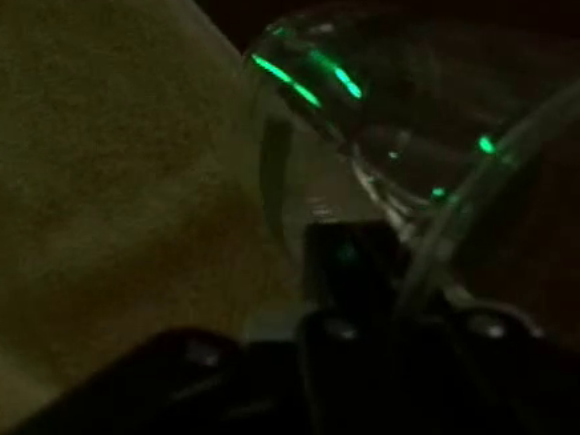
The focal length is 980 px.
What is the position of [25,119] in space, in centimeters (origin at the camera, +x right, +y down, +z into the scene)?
(-12.7, -4.7, 45.9)

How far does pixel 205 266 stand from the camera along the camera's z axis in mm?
385

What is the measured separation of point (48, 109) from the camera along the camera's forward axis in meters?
0.451

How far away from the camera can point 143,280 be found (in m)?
0.403

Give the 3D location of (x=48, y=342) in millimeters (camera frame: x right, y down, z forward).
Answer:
(-108, 56, 431)

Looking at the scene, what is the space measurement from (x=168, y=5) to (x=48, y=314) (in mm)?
148

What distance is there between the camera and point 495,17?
1.101 ft

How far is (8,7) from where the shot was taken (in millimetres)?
476

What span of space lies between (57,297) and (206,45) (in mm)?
131

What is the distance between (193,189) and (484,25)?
0.428 ft

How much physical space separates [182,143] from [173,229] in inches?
1.42

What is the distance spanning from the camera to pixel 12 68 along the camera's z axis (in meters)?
0.470

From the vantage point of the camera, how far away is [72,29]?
448 mm

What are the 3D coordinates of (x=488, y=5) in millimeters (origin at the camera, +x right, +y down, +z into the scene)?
(67, -72, 337)

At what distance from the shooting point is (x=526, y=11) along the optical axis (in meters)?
0.330

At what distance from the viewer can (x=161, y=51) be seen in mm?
415
